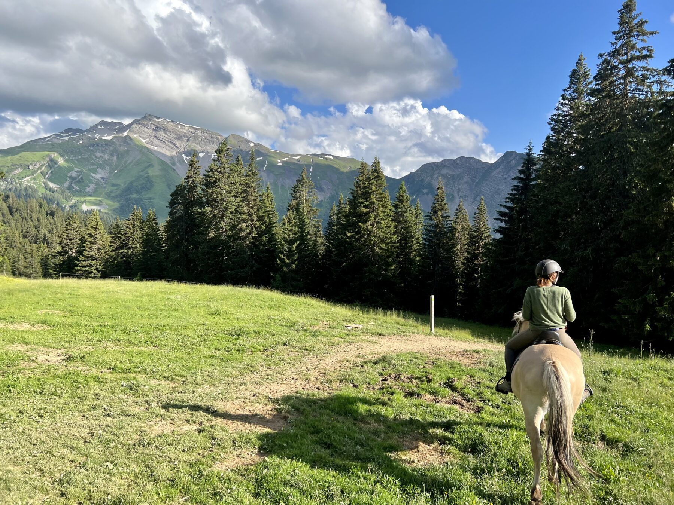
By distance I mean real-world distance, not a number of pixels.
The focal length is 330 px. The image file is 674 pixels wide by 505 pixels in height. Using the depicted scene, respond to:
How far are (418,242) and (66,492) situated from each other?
133 feet

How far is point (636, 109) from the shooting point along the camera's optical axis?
20.1 metres

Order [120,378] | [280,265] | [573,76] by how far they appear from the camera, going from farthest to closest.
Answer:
1. [280,265]
2. [573,76]
3. [120,378]

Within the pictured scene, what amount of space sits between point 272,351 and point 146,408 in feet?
16.6

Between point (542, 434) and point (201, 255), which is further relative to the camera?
point (201, 255)

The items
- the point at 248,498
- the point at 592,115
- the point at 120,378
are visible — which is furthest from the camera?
the point at 592,115

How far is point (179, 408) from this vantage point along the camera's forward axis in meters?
6.90

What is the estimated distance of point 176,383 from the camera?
8328 mm

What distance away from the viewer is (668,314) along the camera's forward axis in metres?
15.7

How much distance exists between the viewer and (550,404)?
437 cm

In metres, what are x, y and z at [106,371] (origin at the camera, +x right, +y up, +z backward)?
(-6.17, -3.19, -8.77)

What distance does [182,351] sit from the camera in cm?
1090

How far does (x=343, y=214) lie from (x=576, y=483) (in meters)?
33.4

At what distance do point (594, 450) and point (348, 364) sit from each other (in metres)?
6.64

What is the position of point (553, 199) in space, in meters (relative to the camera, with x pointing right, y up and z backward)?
(15.84, 3.88, -24.03)

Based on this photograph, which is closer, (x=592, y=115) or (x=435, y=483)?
(x=435, y=483)

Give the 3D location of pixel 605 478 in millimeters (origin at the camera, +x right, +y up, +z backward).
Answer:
(3772, -3177, -4613)

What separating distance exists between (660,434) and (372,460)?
5.11 m

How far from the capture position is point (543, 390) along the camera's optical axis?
4.42 meters

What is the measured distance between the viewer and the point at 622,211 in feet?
65.2

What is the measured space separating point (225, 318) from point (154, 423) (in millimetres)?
9971

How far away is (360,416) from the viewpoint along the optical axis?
6895mm

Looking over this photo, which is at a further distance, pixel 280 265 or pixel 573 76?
pixel 280 265
